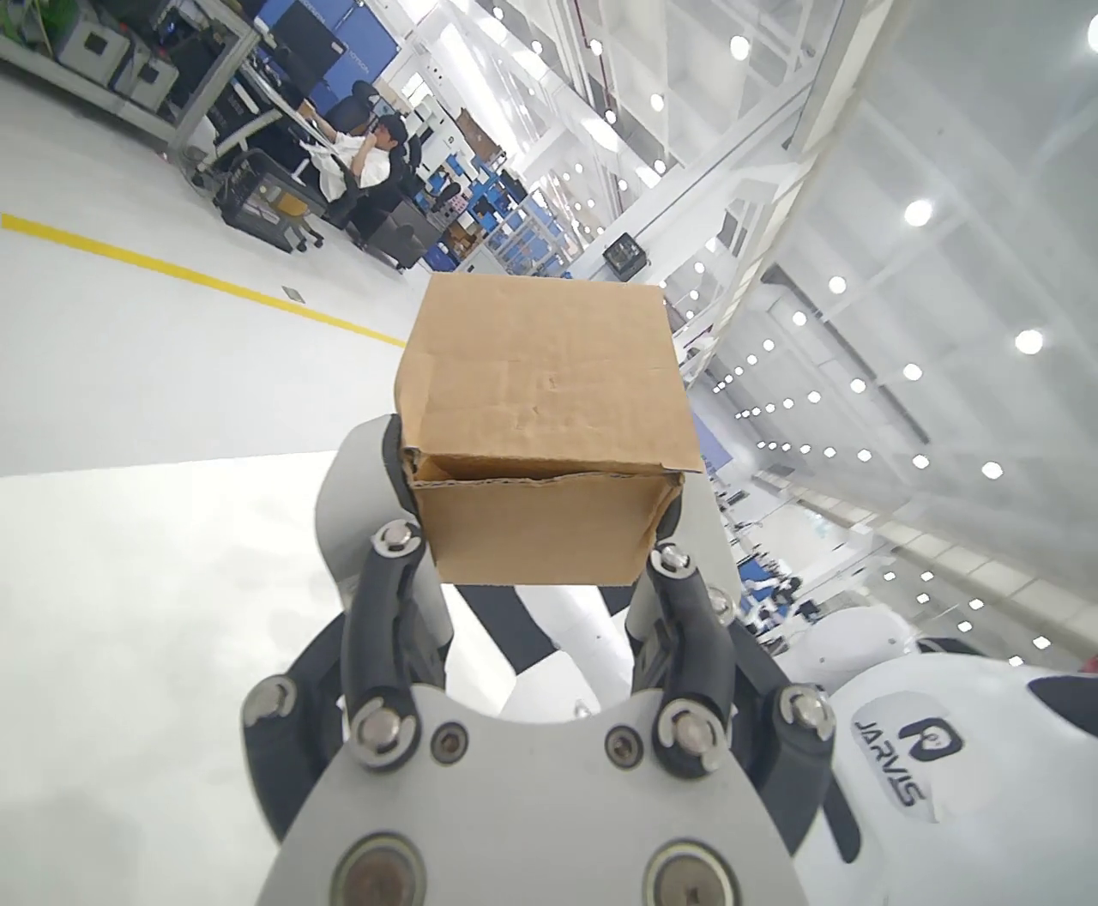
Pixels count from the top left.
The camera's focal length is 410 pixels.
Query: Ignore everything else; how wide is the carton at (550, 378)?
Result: About 7.4 cm.
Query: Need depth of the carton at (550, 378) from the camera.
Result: Estimated at 11.2 cm.
